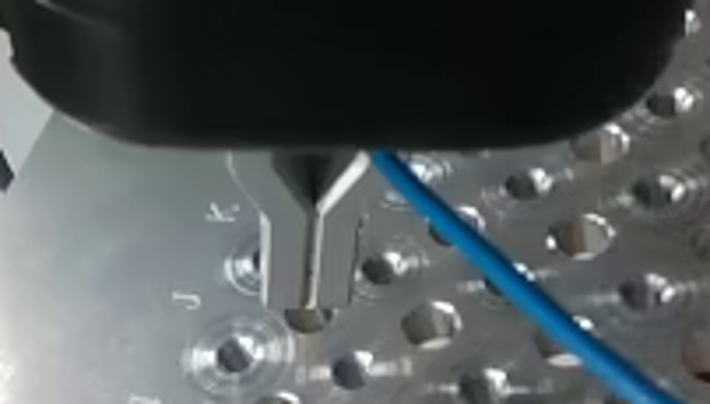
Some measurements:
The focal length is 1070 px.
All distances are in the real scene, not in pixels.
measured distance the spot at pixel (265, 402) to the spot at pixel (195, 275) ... 3 centimetres
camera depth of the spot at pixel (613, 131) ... 19 centimetres
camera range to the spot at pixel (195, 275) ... 19 centimetres
